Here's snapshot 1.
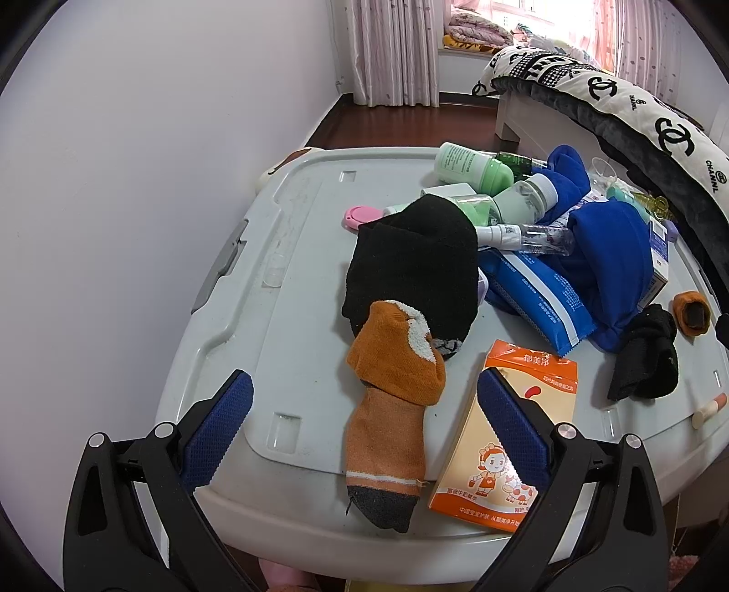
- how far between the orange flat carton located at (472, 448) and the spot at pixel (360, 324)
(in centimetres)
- 10.0cm
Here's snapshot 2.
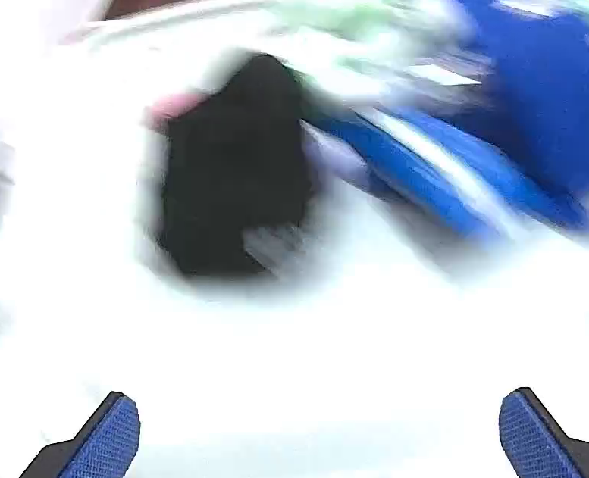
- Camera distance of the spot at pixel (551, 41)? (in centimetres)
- 20.3cm
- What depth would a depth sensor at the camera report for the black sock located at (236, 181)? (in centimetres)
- 20.0cm
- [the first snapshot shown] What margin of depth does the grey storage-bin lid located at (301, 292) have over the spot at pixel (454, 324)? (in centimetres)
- 5.6cm
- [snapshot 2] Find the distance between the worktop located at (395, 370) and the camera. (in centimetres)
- 18.5cm
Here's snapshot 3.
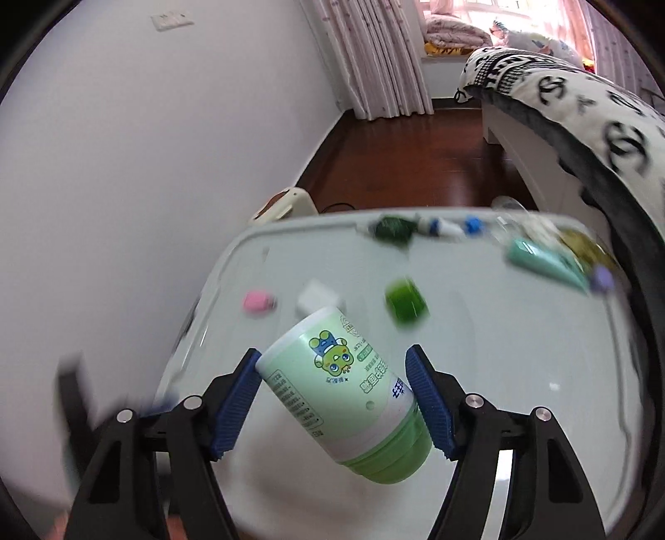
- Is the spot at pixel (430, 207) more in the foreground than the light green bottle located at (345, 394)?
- nope
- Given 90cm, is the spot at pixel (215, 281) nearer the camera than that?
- yep
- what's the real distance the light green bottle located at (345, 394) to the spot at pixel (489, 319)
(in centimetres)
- 21.2cm
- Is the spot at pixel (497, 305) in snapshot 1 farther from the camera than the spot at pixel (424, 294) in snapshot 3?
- nope
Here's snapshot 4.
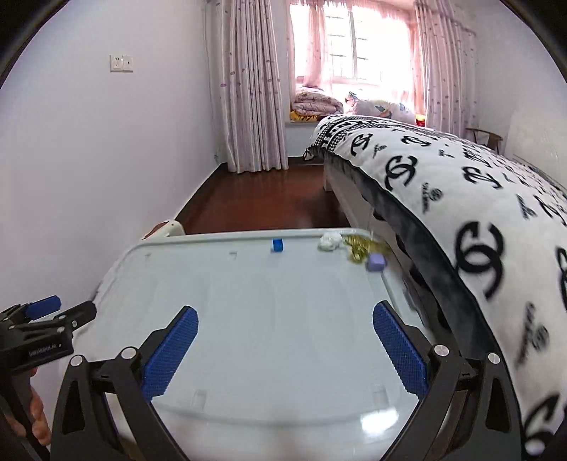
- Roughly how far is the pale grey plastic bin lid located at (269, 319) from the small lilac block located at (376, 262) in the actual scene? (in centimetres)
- 21.6cm
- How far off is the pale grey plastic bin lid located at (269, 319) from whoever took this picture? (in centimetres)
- 31.6cm
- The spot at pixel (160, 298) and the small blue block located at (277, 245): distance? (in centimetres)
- 25.6cm
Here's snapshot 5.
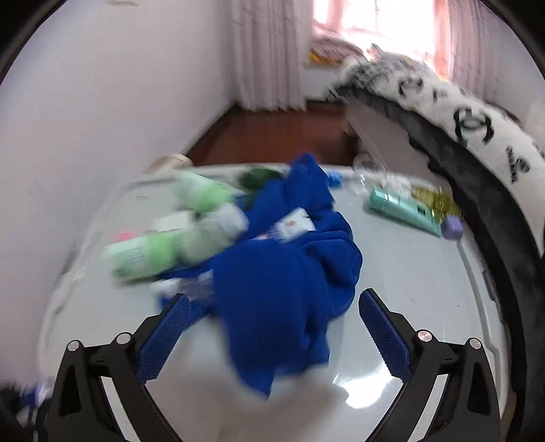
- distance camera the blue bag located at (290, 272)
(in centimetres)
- 13.3cm
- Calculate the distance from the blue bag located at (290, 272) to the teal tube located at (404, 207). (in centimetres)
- 20.1cm
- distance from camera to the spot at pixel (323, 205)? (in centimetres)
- 21.3cm
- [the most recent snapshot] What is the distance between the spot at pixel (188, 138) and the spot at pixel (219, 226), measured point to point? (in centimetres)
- 108.4cm
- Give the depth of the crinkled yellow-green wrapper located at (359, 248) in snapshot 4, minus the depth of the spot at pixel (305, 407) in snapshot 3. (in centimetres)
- 30.9cm
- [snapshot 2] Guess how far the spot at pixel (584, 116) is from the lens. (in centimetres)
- 19.2cm
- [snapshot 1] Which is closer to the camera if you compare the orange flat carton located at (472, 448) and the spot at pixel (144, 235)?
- the orange flat carton located at (472, 448)
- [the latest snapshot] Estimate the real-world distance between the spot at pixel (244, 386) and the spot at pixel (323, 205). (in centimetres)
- 18.9cm
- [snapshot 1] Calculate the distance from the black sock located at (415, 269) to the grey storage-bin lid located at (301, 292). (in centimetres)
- 9.7cm
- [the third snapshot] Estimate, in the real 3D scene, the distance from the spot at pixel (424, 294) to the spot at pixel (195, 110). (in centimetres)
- 78.2cm
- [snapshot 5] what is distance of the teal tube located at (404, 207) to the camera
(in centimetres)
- 23.8cm
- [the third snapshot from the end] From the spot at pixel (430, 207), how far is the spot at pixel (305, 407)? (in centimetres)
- 97.7cm
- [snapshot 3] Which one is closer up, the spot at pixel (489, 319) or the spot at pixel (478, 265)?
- the spot at pixel (489, 319)
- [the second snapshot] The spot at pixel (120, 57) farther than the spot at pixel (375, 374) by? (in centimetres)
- 17.7cm
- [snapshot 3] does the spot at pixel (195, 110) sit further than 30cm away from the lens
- yep
